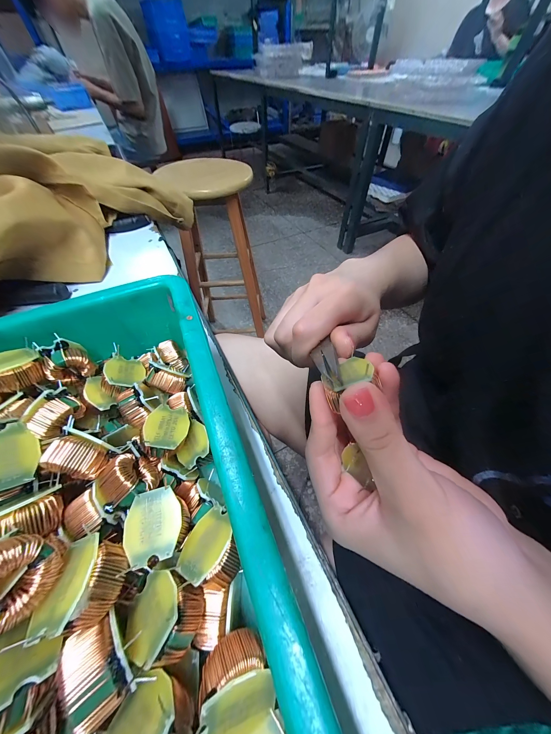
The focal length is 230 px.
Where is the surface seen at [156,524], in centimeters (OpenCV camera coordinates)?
(-5.7, 7.6, 11.3)

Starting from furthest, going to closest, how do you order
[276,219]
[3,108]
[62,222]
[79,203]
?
[276,219], [3,108], [79,203], [62,222]

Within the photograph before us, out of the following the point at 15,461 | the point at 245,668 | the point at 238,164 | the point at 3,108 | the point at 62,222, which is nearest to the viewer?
the point at 245,668

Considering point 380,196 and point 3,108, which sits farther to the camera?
point 380,196

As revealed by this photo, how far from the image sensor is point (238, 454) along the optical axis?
0.103 m

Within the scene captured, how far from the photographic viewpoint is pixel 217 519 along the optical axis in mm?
122

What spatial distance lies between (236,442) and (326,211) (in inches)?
97.68

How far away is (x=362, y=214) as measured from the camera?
1.719 m

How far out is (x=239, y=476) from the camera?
98mm

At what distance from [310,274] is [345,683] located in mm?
1758

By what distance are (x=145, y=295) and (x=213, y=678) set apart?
21.3cm

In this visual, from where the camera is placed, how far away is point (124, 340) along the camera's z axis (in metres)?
0.201

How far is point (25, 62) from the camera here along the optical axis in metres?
1.486

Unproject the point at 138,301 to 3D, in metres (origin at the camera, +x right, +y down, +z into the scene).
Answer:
(-0.106, -0.051, 0.181)

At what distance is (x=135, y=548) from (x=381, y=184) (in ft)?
7.780

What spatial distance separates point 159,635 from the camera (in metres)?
0.090

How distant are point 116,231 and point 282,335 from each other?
40.1 cm

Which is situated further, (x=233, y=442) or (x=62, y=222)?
(x=62, y=222)

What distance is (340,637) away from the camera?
0.123 metres

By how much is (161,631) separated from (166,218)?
50.0cm

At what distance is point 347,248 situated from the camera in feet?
5.821

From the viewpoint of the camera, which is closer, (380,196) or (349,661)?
(349,661)

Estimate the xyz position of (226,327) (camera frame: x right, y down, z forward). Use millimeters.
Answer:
(-270, -219, 1287)
